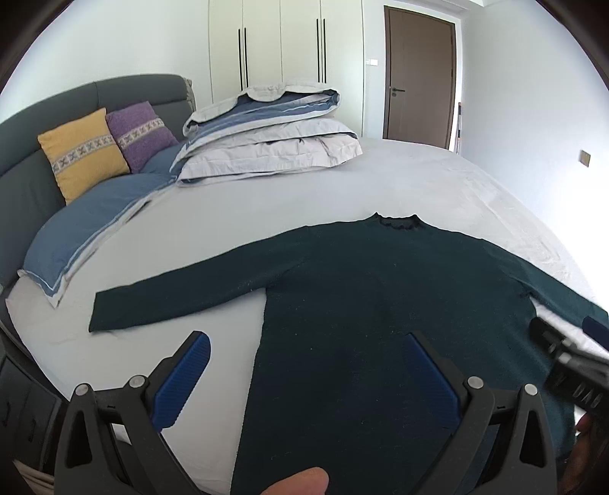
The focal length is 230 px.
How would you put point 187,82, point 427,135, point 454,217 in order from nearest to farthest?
point 454,217, point 187,82, point 427,135

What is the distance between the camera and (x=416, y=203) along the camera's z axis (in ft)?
2.091

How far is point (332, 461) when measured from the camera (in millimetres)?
169

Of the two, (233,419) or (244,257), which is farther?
(244,257)

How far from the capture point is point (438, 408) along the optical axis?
2.68 inches

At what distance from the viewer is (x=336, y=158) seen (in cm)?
79.0

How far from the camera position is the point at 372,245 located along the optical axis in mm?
429

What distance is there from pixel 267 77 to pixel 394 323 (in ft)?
8.245

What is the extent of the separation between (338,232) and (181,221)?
18.16 inches

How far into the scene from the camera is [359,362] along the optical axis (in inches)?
10.26

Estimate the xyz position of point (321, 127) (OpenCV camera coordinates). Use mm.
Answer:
(66, -501, 757)

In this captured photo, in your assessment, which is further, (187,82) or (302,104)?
(187,82)

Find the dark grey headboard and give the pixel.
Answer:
(125, 90)

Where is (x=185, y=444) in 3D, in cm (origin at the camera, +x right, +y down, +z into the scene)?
(-13.7, 21.1, 18.1)

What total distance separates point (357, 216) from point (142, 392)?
57.9 cm

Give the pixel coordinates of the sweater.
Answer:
(380, 305)

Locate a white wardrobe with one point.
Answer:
[281,42]

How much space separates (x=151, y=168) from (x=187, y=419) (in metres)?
1.127

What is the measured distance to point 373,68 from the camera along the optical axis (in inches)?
68.93

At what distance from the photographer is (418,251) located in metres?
0.412
